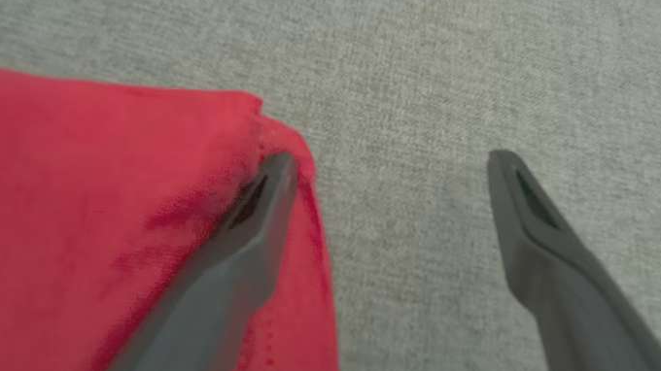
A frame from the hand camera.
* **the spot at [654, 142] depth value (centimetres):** 13.2
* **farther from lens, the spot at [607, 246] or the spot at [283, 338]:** spot at [607, 246]
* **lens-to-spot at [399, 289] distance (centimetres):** 10.1
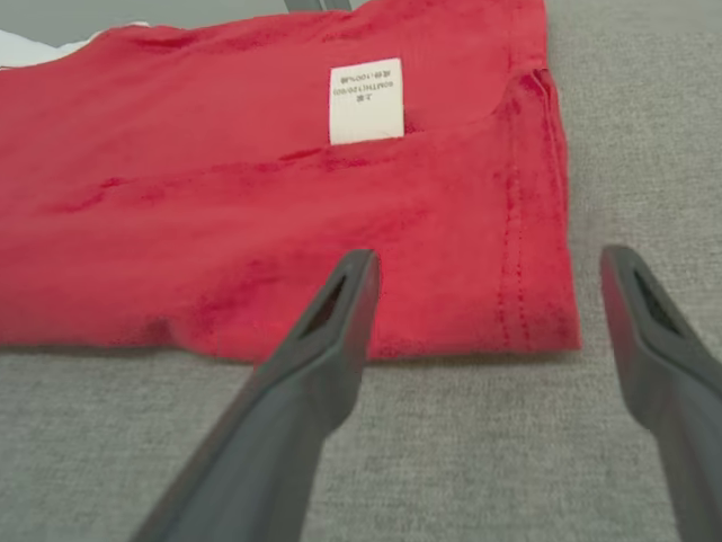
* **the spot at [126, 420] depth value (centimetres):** 16.7
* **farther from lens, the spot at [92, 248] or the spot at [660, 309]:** spot at [92, 248]
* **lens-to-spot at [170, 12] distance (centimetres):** 70.8
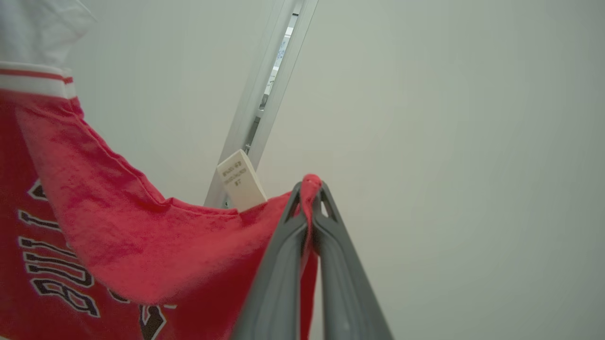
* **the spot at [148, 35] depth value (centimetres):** 53.3
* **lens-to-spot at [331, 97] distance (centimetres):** 44.3
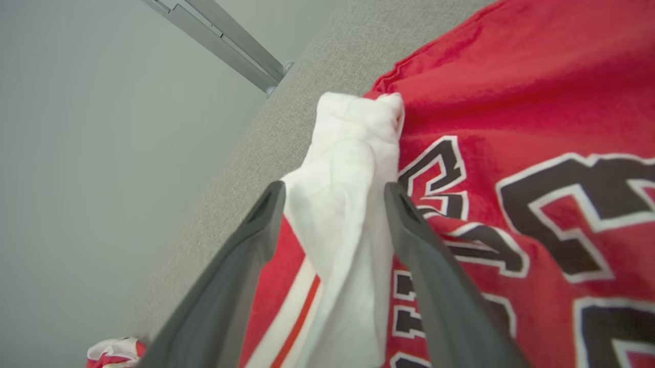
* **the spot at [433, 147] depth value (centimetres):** 12.6
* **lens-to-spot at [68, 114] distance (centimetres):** 42.5
